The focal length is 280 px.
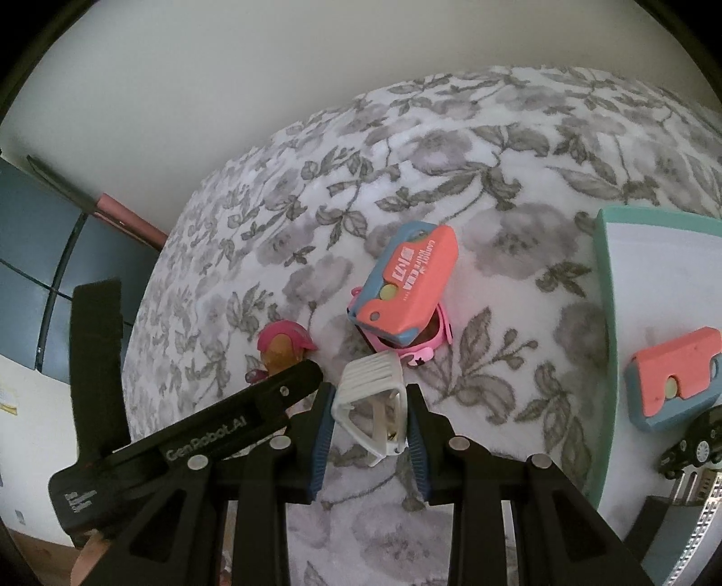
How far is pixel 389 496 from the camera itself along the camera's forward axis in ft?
0.463

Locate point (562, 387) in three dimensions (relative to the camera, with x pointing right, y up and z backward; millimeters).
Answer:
(103, -37, -116)

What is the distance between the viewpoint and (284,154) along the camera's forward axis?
0.375m

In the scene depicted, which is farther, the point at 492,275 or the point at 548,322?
the point at 492,275

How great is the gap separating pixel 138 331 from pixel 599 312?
0.794m

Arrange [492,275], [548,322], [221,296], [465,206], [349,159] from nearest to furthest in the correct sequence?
[548,322]
[492,275]
[465,206]
[349,159]
[221,296]

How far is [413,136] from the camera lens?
23.3 centimetres

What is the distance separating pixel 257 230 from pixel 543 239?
1.015 feet

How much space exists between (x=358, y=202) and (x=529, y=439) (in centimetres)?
22.5

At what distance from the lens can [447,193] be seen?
191 mm

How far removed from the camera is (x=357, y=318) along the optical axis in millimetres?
147

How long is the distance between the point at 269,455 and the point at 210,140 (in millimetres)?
761

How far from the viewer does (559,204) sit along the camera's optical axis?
0.143 m

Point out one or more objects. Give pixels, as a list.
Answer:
- teal-rimmed white tray (653,286)
- dark toy car (691,446)
- dark panel (41,253)

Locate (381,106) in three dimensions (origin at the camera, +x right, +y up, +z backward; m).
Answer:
(0.021, 0.281, -0.291)

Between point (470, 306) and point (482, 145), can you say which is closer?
point (470, 306)

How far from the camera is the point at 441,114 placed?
0.230 m

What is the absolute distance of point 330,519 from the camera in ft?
0.497
